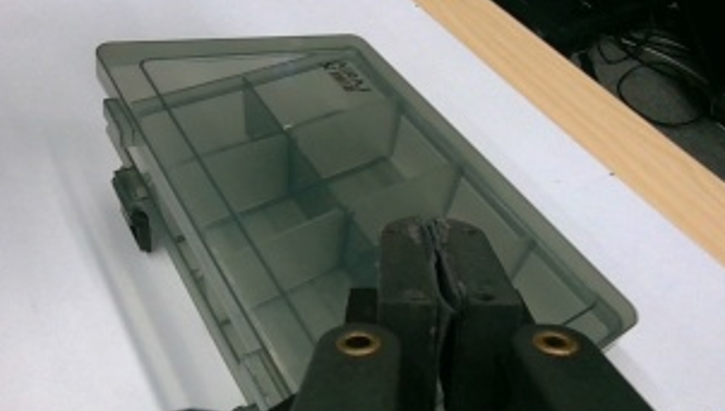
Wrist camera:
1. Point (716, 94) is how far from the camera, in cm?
It's about 137.8cm away.
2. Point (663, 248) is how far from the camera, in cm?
It's about 27.5cm away.
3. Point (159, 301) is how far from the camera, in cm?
It's about 22.1cm away.
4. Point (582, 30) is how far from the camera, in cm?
It's about 155.4cm away.
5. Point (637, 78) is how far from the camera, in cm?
It's about 158.1cm away.
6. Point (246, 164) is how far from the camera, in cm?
It's about 23.6cm away.
